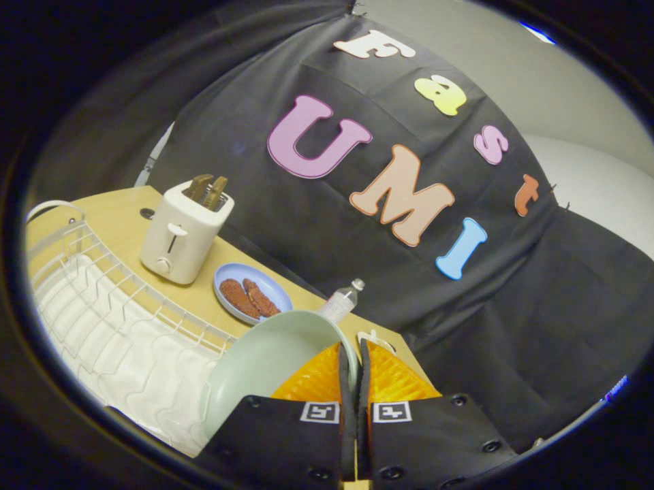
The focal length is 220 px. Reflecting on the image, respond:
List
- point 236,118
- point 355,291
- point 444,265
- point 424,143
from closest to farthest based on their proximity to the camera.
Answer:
point 355,291 → point 236,118 → point 424,143 → point 444,265

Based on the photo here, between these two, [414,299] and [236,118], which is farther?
[414,299]

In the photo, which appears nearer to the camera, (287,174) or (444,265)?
(287,174)

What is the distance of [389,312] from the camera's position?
2.889ft

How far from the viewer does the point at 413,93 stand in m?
0.680

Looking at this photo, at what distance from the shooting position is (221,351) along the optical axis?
32.2cm

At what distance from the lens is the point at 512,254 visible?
0.875m

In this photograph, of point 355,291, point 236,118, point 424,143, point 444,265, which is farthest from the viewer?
point 444,265

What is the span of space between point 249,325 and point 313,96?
85.9cm

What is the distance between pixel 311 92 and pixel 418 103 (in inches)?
17.41

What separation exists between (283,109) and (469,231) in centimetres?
96.5

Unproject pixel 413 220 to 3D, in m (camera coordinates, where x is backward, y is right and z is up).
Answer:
(-0.821, 0.333, 0.111)

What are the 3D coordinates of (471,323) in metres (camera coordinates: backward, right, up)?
(-0.928, 0.753, -0.479)

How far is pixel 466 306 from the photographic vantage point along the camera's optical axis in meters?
0.918

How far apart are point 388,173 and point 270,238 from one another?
51.2 cm

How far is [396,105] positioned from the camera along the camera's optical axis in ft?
2.272

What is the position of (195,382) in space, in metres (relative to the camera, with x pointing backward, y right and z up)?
(-0.235, -0.217, -0.236)

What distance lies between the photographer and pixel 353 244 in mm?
822

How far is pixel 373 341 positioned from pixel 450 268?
0.528 m

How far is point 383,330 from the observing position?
2.585ft

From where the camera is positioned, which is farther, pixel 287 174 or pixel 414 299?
pixel 414 299

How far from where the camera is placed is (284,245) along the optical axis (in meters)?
0.802

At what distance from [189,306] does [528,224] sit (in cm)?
154.5
